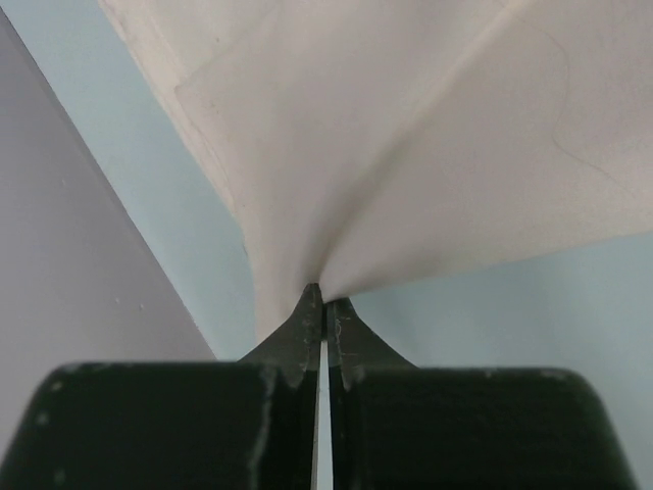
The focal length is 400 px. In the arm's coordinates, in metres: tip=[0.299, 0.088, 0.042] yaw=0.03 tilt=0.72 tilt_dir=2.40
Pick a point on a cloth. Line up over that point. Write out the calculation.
Cloth: pixel (384, 142)
Spot straight below the gripper: (352, 274)
Error right in the image ~ 0.005 m
Error up in the image ~ 0.052 m
Image right, in the arm's axes = (cos(yaw), sin(yaw)) = (cos(0.03), sin(0.03)) = (1.000, 0.030)
Image up, in the arm's axes = (-sin(yaw), cos(yaw)) = (-0.030, 1.000)
Move = error right * image right + error up * image up = 0.005 * (1.000, 0.030) + 0.052 * (-0.030, 1.000) = (0.003, 0.052) m
Target = tip + move = (0.299, 0.088) + (0.003, 0.052) = (0.302, 0.140) m
Length of the move = sqrt(0.003**2 + 0.052**2) = 0.052 m
Lined up before the move (within 0.02 m)? 0.052 >= 0.02, so no
